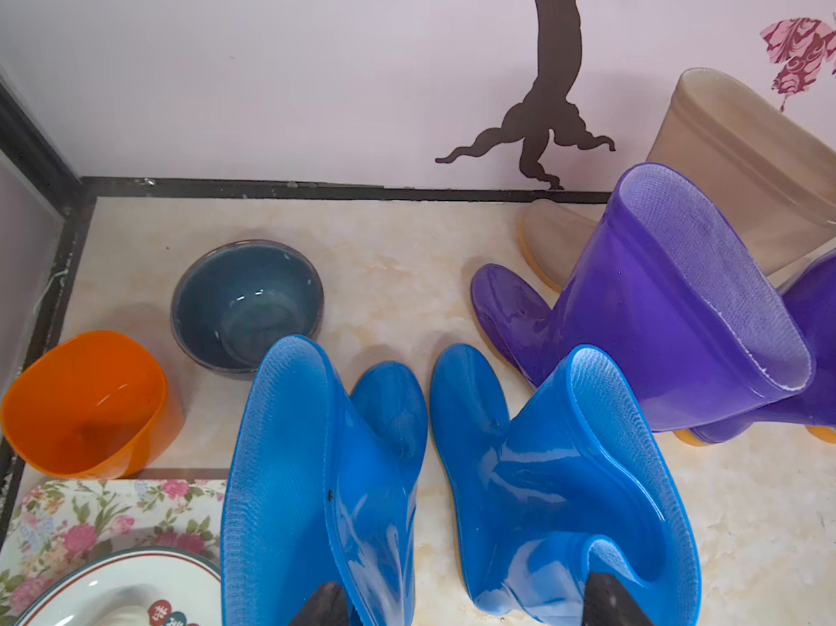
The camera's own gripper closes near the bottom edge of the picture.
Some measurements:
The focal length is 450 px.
Operator: left/right distance from the fingertips to the blue boot at (564, 481)
Use a full sentence.
Robot: Relative to the jaws, the side-to-side position of the blue boot at (564, 481) is 6.0cm to the right.
Operator: Depth estimate for the blue boot at (564, 481), please. Use a full sentence.
Robot: In this image, the depth of the blue boot at (564, 481) is roughly 25.7cm.
